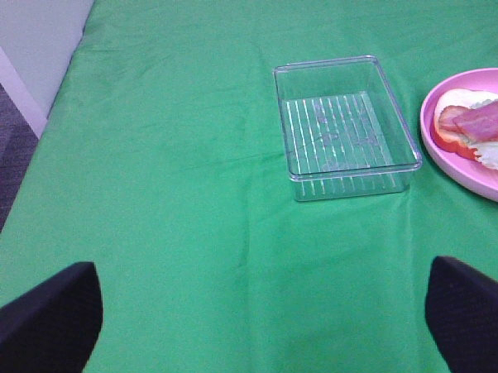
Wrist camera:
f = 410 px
Measured at the fingertips, my distance to the plate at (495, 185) is 39 centimetres.
With respect to the gripper tips, the lateral displacement of the sandwich is 24 centimetres right.
The sandwich sits 45 centimetres from the camera.
